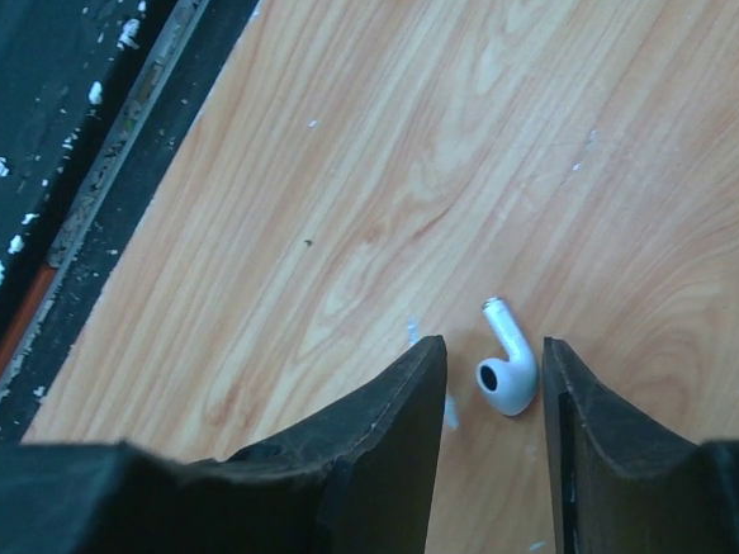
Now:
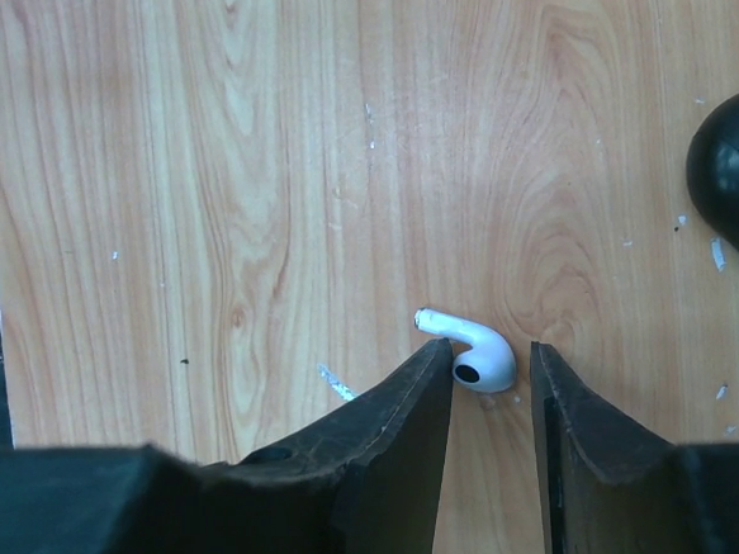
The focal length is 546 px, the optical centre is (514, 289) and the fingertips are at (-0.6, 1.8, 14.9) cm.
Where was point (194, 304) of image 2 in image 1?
[346, 202]
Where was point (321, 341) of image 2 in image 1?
[426, 300]
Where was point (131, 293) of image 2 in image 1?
[303, 162]
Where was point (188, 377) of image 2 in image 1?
[303, 255]
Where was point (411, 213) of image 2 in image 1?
[571, 245]
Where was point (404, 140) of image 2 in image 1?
[606, 180]
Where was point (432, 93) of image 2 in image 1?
[655, 156]
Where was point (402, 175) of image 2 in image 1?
[585, 208]
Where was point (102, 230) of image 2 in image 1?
[316, 97]
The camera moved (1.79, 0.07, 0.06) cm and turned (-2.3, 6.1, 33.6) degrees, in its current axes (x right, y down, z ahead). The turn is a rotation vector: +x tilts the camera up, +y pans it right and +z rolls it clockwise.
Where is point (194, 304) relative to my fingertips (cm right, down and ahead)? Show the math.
Same point in image 1: (346, 202)
Lens distortion: small
Without the rotation = (346, 202) rotated by (2.3, -6.1, -33.6) degrees = (255, 306)
Disparity in x = 255 - 194 = 61 px
Pixels from centre = 255 - 514 = -259 px
Depth = (focal length * move right - pixels from centre * move ahead) / disparity = (546 * 1.79 - (-259) * 0.06) / 61 = (977.34 - (-15.54)) / 61 = 992.88 / 61 = 16.3 cm
Right of the camera = (x - centre x) * depth / focal length = (194 - 514) * 16.3 / 546 = -9.6 cm
Down from the camera = (y - centre y) * depth / focal length = (304 - 289) * 16.3 / 546 = 0.4 cm
From the fingertips = (right, down, depth) - fingertips = (-9.6, 0.4, 16.3) - (-0.6, 1.8, 14.9) = (-9.0, -1.4, 1.4) cm
Is that point where the fingertips would close? no
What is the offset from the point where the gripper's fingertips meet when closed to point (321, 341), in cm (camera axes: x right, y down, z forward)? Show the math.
Same point in image 1: (426, 300)
Lens distortion: small
Without the rotation = (426, 300) rotated by (2.3, -6.1, -33.6) degrees = (384, 344)
Disparity in x = 384 - 321 = 63 px
Pixels from centre = 384 - 514 = -130 px
Depth = (focal length * move right - pixels from centre * move ahead) / disparity = (546 * 1.79 - (-130) * 0.06) / 63 = (977.34 - (-7.8)) / 63 = 985.14 / 63 = 15.6 cm
Right of the camera = (x - centre x) * depth / focal length = (321 - 514) * 15.6 / 546 = -5.5 cm
Down from the camera = (y - centre y) * depth / focal length = (341 - 289) * 15.6 / 546 = 1.5 cm
From the fingertips = (right, down, depth) - fingertips = (-5.5, 1.5, 15.6) - (-0.6, 1.8, 14.9) = (-4.9, -0.3, 0.7) cm
Is that point where the fingertips would close? maybe
